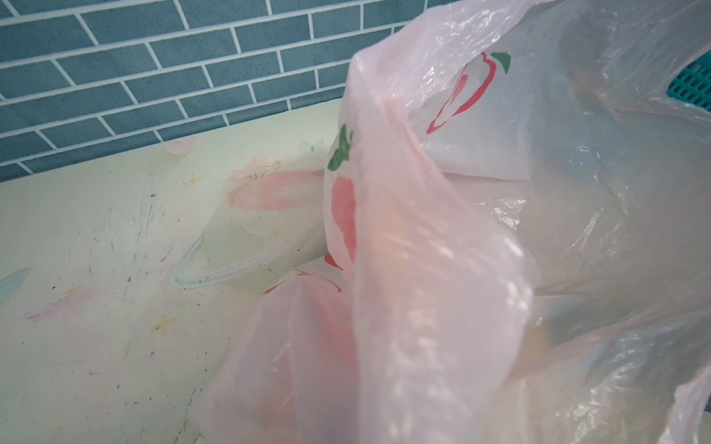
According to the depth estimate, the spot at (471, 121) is 0.201 m from the camera.
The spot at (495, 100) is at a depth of 0.192 m.
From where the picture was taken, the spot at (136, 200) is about 0.397 m away.
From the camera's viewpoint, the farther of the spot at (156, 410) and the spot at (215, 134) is the spot at (215, 134).
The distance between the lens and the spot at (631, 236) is 0.197 m.
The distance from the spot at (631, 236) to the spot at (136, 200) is 0.562 m.
